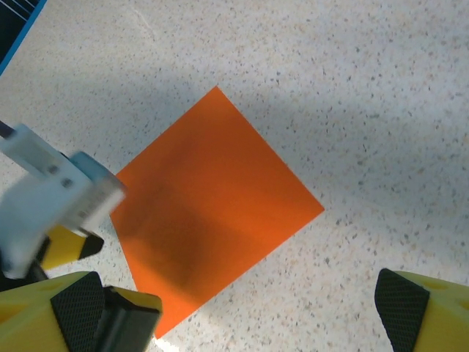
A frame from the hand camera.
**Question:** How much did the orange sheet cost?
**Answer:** The photo can't show what the orange sheet cost.

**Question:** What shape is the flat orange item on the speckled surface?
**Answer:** Four-sided, like a square

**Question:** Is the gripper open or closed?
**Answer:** The gripper is open, with its fingers spread apart.

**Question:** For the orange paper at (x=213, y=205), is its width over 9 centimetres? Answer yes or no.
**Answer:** yes

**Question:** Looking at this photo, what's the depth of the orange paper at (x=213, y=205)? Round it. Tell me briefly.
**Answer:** It's about 28 centimetres away.

